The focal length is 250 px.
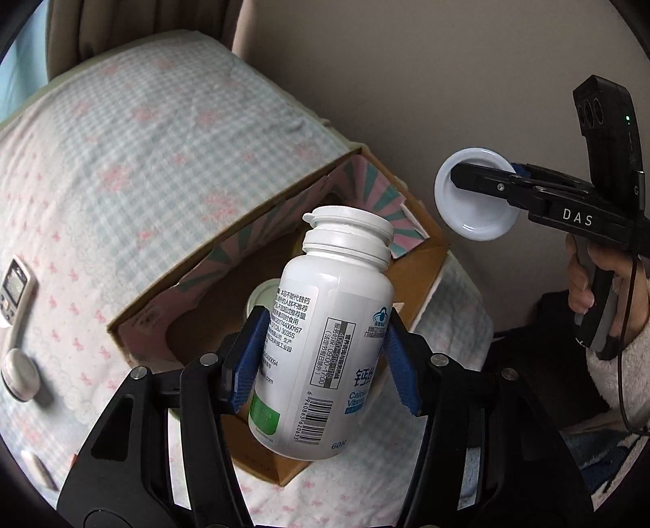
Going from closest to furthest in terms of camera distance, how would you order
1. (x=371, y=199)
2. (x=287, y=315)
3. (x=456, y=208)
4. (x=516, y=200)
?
1. (x=287, y=315)
2. (x=516, y=200)
3. (x=456, y=208)
4. (x=371, y=199)

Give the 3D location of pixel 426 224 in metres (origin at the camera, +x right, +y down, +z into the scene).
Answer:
(0.123, -0.032, 0.284)

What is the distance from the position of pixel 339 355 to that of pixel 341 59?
623mm

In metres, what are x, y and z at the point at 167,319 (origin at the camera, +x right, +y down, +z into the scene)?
(-0.145, 0.063, 0.195)

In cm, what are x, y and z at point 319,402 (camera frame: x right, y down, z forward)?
(-0.2, 5.7, 8.3)

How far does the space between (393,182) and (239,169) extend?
0.650 ft

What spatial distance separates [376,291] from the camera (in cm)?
9.1

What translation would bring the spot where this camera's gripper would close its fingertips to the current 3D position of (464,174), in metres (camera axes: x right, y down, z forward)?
(0.094, -0.086, 0.013)

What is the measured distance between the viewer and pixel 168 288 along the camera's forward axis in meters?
0.153

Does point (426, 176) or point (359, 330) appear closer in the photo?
point (359, 330)

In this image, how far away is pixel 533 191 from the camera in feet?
0.340

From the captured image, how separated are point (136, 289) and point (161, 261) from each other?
4.3 cm

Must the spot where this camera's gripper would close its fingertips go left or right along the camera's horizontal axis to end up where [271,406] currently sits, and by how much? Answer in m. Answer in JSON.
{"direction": "left", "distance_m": 0.021}

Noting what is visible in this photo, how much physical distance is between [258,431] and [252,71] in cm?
53.0

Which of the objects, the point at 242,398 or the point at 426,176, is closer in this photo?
the point at 242,398

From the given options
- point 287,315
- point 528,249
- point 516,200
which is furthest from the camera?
point 528,249

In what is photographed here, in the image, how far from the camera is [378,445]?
0.812 ft

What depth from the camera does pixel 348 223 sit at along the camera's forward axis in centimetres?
9.4

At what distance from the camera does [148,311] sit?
15.2 cm

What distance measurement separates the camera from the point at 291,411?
82mm

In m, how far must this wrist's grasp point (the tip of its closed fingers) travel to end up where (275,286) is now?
0.117

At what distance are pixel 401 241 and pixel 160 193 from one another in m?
0.312

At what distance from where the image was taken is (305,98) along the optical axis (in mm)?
602

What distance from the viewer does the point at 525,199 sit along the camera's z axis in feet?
0.356

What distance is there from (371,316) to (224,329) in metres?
0.196

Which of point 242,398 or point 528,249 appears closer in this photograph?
point 242,398

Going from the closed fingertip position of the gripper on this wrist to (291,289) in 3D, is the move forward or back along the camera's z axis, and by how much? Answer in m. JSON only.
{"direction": "back", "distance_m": 0.035}
